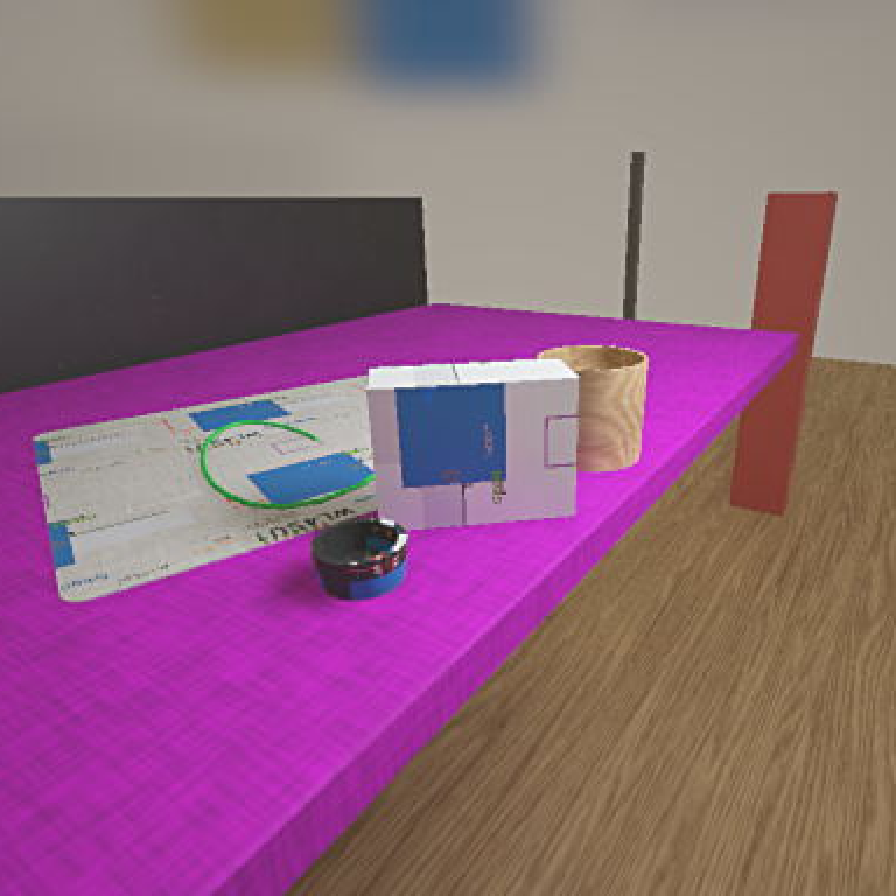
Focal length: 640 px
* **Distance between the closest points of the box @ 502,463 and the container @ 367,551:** 0.8 inches
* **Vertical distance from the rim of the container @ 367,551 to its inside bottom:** 0.6 inches
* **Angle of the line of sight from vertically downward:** 69 deg
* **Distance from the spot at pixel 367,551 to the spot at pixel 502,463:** 3.4 inches
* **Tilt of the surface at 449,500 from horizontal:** 90 deg
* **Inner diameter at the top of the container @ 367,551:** 1.5 inches
